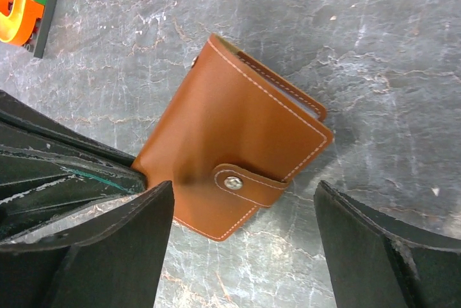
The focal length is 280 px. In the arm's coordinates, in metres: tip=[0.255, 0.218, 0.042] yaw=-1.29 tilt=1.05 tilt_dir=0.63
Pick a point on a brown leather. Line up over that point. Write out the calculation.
Brown leather: at (235, 129)
Spot straight below the gripper: (244, 186)
Gap right in the image ≈ 0.004 m
Gap up in the image ≈ 0.028 m
Image right, in the arm's axes = (cos(yaw), sin(yaw)) = (cos(-1.29), sin(-1.29)) = (0.277, -0.961)
Image up, in the arm's axes = (-sin(yaw), cos(yaw)) = (0.961, 0.277)
Move = gap right · image right + gap up · image up = 0.004 · (0.277, -0.961) + 0.028 · (0.961, 0.277) = (0.028, 0.004) m
Goal = tip + move = (0.255, 0.218) + (0.028, 0.004) = (0.283, 0.222) m
Length of the move = √(0.028² + 0.004²) = 0.028 m
Lined up to begin with (within 0.02 m)? 0.028 ≥ 0.02, so no
